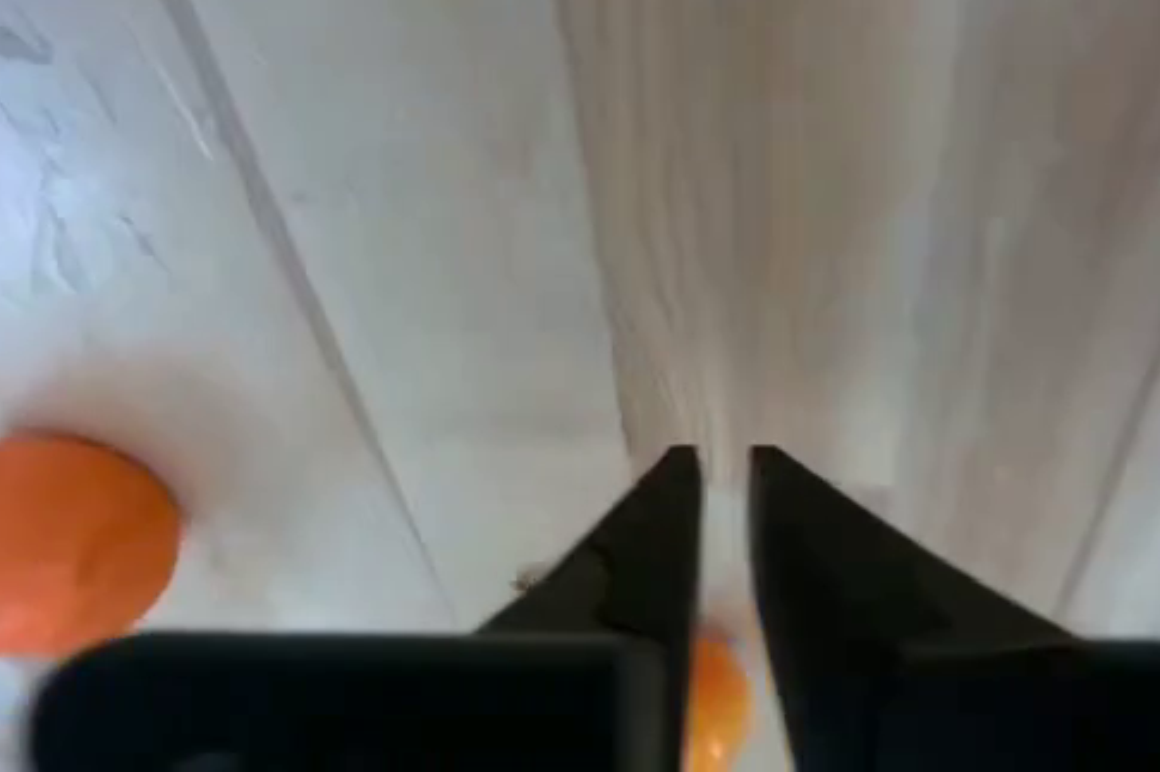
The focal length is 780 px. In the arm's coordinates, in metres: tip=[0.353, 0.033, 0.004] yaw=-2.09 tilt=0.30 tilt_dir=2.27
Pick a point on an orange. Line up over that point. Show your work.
Orange: at (29, 538)
Where the gripper would land: (732, 420)
Error right in the picture ≈ -0.114 m
Error up in the picture ≈ -0.022 m
Picture right, in the arm's axes = (cos(yaw), sin(yaw)) = (cos(-2.09), sin(-2.09)) = (-0.496, -0.868)
Picture up, in the arm's axes = (-sin(yaw), cos(yaw)) = (0.868, -0.496)
Move = error right · picture right + error up · picture up = -0.114 · (-0.496, -0.868) + (-0.022) · (0.868, -0.496) = (0.037, 0.110) m
Target = tip + move = (0.353, 0.033) + (0.037, 0.110) = (0.390, 0.143) m
Length of the move = √(0.037² + 0.110²) = 0.116 m
Already lined up (within 0.02 m)? 0.116 ≥ 0.02, so no
